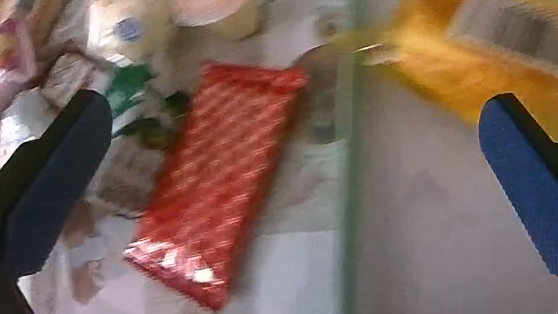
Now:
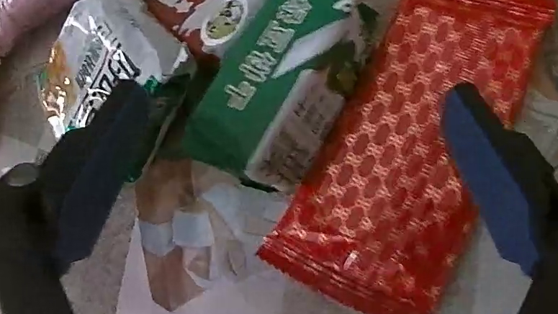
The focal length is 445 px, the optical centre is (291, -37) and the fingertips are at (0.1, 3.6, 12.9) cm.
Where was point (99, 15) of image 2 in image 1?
[17, 116]
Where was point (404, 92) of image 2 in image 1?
[199, 146]
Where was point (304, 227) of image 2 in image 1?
[144, 240]
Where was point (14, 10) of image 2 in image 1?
out of view
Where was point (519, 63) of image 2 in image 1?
[273, 119]
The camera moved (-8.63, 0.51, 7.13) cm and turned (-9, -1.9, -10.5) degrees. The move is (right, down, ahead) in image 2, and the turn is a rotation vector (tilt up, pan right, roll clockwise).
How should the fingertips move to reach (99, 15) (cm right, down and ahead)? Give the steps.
In image 1: (17, 116)
Lens distortion: too large to triangulate
Depth by eye: about 14.2 cm
Right of the camera: about -6.6 cm
Down from the camera: about 1.8 cm
From the fingertips = (right, down, depth) - fingertips = (-6.6, 1.8, 14.2) - (0.1, 3.6, 12.9) = (-6.7, -1.8, 1.3) cm
Between the fingers? no
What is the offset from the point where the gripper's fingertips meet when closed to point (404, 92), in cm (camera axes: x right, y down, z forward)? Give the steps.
In image 1: (199, 146)
Lens distortion: too large to triangulate
Depth by eye: about 13.6 cm
Right of the camera: about 3.7 cm
Down from the camera: about 4.1 cm
From the fingertips = (right, down, depth) - fingertips = (3.7, 4.1, 13.6) - (0.1, 3.6, 12.9) = (3.6, 0.5, 0.7) cm
Between the fingers? maybe
